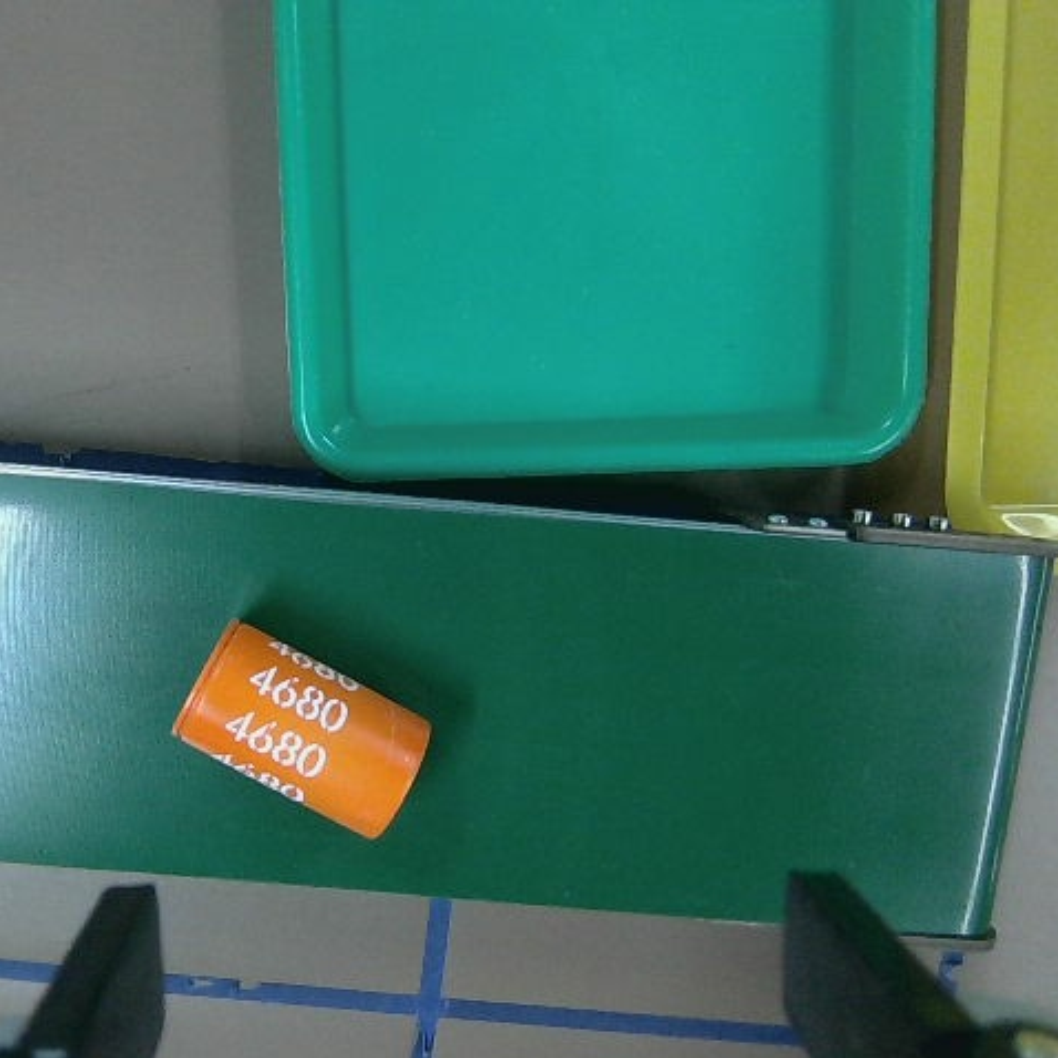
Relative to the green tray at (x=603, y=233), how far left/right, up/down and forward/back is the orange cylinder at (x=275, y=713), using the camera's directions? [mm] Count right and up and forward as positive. (-128, -186, -57)
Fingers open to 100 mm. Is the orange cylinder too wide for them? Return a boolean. False
